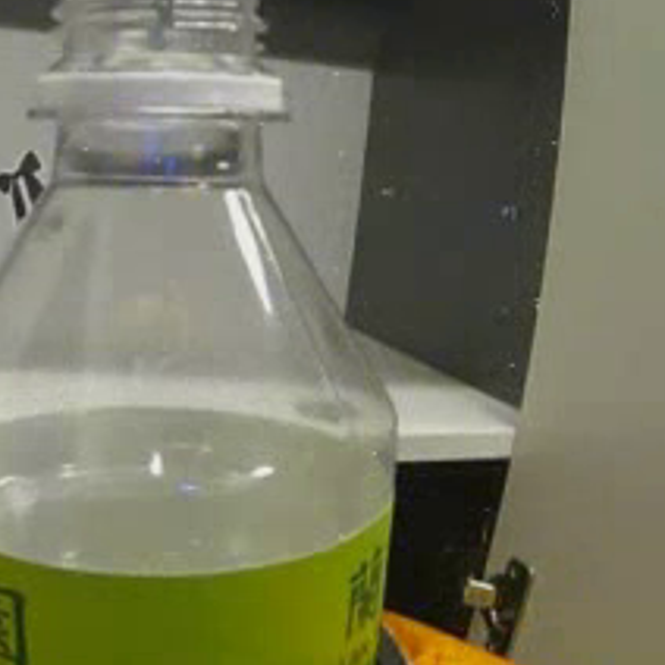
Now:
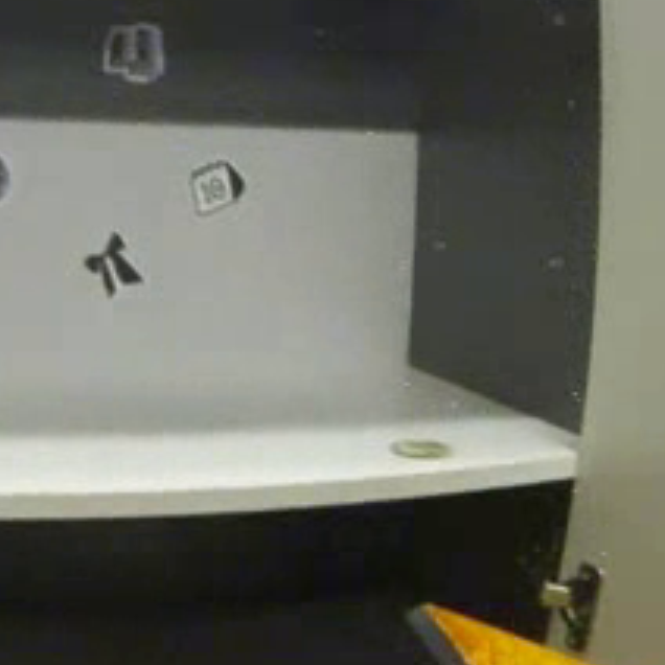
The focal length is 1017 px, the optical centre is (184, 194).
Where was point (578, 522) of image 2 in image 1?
[510, 509]
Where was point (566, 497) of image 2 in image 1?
[498, 478]
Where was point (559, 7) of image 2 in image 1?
out of view
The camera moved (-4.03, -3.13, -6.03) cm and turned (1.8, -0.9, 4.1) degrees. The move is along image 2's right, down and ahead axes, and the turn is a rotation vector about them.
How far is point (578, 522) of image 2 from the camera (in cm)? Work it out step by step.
Same point in image 1: (510, 509)
Lens distortion: too large to triangulate
Estimated depth: about 48.1 cm
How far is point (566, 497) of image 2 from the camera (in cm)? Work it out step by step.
Same point in image 1: (498, 478)
Lens distortion: too large to triangulate
Estimated depth: about 49.7 cm
